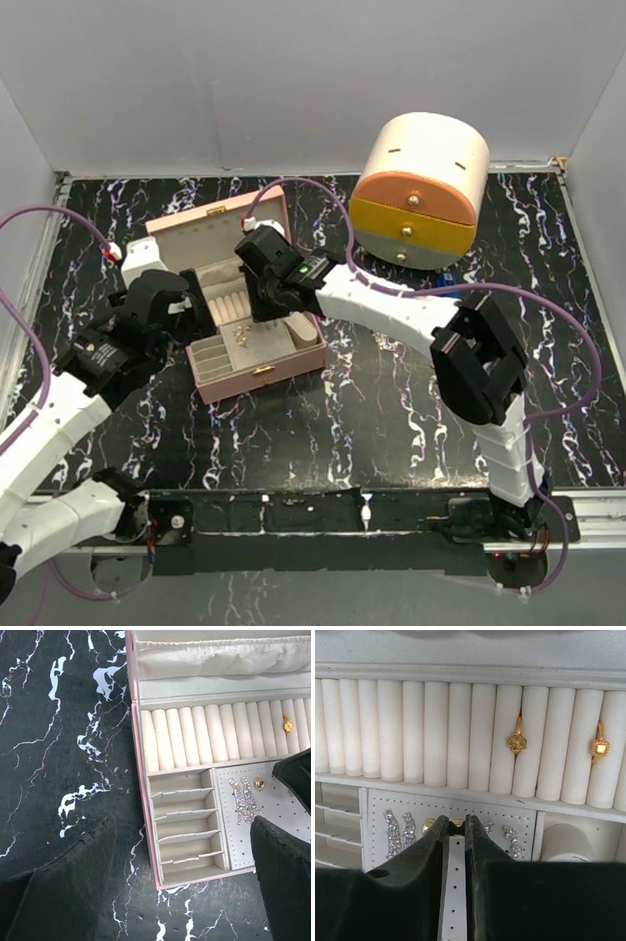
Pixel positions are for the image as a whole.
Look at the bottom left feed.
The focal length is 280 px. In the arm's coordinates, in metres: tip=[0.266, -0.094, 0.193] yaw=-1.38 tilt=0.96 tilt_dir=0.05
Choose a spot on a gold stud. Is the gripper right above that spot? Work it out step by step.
Gold stud: at (259, 784)
Where the gripper would land: (161, 815)
Offset right in the picture ≈ 0.095 m
Offset up in the picture ≈ 0.032 m
Picture right, in the arm's axes = (cos(yaw), sin(yaw)) = (cos(-1.38), sin(-1.38)) = (0.190, -0.982)
Picture up, in the arm's axes = (-sin(yaw), cos(yaw)) = (0.982, 0.190)
Move = offset right × picture right + offset up × picture up = 0.095 × (0.190, -0.982) + 0.032 × (0.982, 0.190) = (0.049, -0.087) m
Goal = tip + move = (0.266, -0.094) + (0.049, -0.087) = (0.315, -0.181) m
Length of the move = √(0.049² + (-0.087)²) = 0.100 m
Lined up (within 0.02 m)? 0.100 ≥ 0.02, so no
